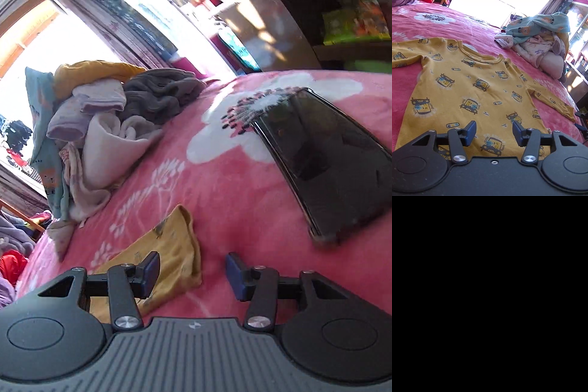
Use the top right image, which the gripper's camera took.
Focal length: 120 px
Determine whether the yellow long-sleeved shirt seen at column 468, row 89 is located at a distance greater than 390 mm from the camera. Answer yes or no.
no

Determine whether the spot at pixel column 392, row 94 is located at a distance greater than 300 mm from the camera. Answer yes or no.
no

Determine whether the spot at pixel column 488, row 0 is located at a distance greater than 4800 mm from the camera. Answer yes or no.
no

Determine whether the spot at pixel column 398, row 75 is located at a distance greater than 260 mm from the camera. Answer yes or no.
no

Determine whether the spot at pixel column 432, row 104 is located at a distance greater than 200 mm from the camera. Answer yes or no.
no

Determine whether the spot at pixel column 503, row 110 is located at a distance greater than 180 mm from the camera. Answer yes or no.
yes

